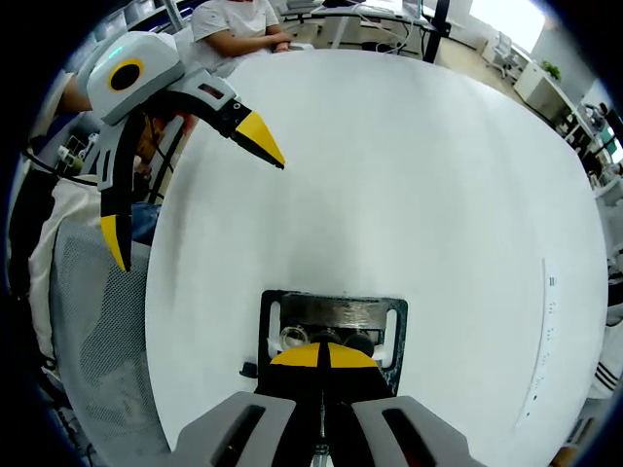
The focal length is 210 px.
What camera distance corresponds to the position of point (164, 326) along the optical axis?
19.2 centimetres

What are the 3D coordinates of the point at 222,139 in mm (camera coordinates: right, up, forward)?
(-143, 155, 247)

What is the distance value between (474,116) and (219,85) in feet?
1.284

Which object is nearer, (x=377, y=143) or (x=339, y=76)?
(x=377, y=143)

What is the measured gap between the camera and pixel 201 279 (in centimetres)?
20.1

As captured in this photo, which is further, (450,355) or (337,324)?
(450,355)

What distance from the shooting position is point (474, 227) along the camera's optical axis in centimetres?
19.2

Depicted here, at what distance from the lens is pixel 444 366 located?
0.162m

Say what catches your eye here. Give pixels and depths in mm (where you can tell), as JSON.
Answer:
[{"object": "mesh chair", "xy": [89, 293]}, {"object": "vise", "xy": [271, 326], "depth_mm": 184}]

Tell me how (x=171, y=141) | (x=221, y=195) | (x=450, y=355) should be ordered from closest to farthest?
(x=450, y=355) < (x=221, y=195) < (x=171, y=141)

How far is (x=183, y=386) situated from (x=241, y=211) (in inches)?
9.42

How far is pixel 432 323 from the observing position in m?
0.174

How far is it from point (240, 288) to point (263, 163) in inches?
5.78

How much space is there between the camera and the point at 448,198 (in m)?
0.202

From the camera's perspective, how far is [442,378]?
158mm

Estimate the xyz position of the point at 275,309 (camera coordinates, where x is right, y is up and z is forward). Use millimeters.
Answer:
(-42, -61, 187)

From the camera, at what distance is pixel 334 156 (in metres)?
0.223

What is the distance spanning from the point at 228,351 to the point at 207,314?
46 mm
